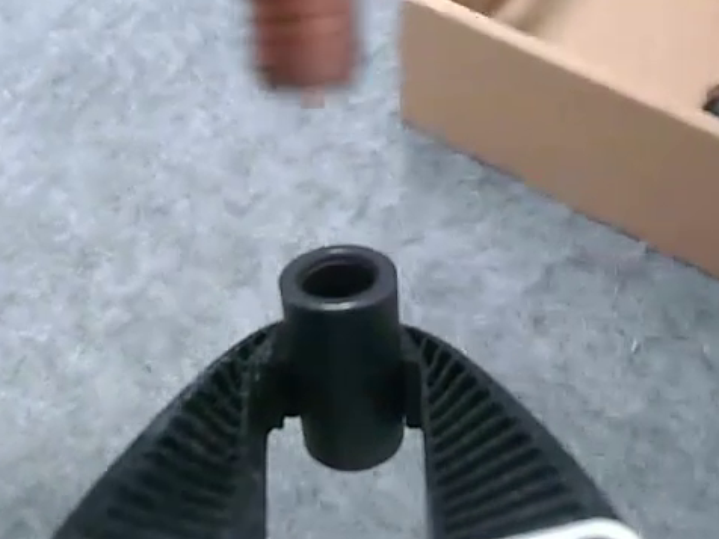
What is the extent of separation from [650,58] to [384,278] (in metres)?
0.234

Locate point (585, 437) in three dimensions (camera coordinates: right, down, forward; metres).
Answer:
(0.071, 0.053, 0.215)

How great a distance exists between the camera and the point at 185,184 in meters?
0.271

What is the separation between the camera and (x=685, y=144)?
198 mm

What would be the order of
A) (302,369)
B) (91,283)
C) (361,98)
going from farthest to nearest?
(361,98) > (91,283) > (302,369)

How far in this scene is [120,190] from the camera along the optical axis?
272 mm

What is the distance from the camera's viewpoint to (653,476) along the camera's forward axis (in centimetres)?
20.8

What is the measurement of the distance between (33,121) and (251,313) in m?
0.133

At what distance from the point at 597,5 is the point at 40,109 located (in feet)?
0.822

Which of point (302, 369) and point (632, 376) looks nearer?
point (302, 369)

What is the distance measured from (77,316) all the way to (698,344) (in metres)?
0.214

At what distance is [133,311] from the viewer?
0.815 feet

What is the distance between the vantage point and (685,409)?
21.7 cm

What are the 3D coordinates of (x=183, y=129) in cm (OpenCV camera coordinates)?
(-7.2, -5.8, 28.4)

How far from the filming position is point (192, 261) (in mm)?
256

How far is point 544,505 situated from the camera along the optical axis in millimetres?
87

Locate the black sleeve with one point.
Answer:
(340, 290)

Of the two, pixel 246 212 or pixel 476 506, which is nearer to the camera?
pixel 476 506
